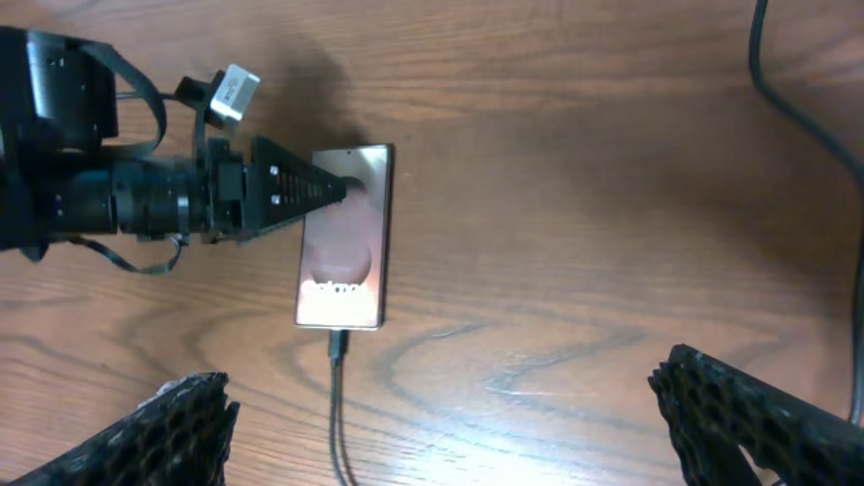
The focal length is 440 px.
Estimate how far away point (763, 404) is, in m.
0.070
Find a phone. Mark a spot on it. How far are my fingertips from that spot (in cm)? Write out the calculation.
Where the fingertips would meet: at (426, 402), depth ≈ 9.5 cm
Phone: at (343, 255), depth ≈ 38.7 cm
Forward = object depth - fingertip depth = 38.7 - 9.5 = 29.2 cm
Right of the fingertips ≈ -7.4 cm
Down from the fingertips ≈ -2.2 cm
Total distance = sqrt(forward^2 + right^2 + down^2) = sqrt(29.2^2 + (-7.4)^2 + (-2.2)^2) = 30.2 cm
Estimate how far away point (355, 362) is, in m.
0.366
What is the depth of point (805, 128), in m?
0.300
